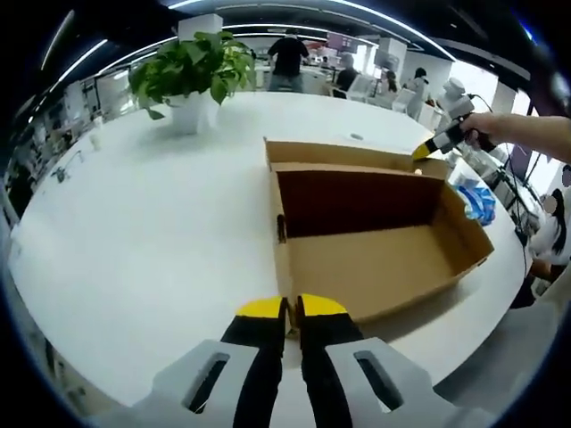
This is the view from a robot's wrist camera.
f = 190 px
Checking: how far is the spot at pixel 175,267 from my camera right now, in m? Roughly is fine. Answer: 0.20 m
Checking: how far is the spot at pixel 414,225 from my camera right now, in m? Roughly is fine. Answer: 0.27 m
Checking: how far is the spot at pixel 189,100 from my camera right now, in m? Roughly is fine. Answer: 0.36 m
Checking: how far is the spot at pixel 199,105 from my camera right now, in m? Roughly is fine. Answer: 0.39 m
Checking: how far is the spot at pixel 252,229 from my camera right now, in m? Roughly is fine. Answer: 0.25 m
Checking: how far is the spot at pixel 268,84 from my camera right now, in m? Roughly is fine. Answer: 2.34 m
